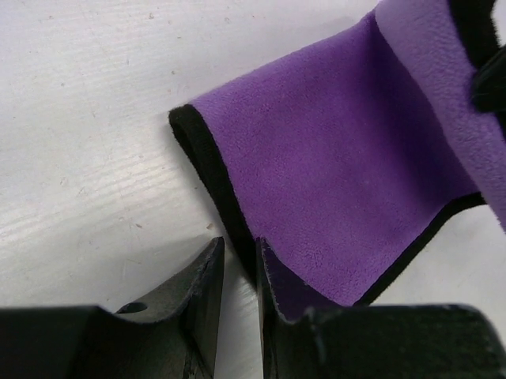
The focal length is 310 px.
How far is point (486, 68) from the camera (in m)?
0.11
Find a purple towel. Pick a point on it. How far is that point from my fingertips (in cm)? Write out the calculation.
Where the fingertips would meet: pixel (241, 243), depth ≈ 14.8 cm
Purple towel: pixel (337, 153), depth ≈ 17.8 cm
Forward = object depth - fingertip depth = 17.8 - 14.8 = 3.0 cm
Right of the fingertips ≈ 5.4 cm
Down from the fingertips ≈ -4.7 cm
Straight-line distance = √(forward² + right² + down²) = √(3.0² + 5.4² + (-4.7)²) = 7.8 cm
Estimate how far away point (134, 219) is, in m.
0.14
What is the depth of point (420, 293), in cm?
20.1
